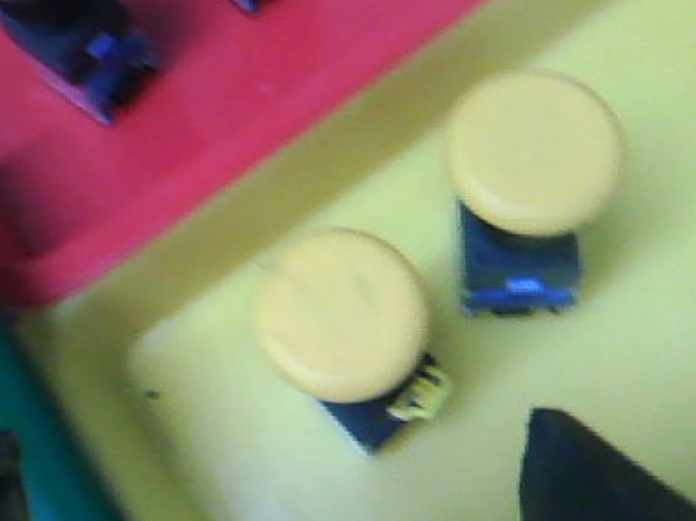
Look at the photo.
The real-world width of the yellow button near 533,140 is close to 36 mm.
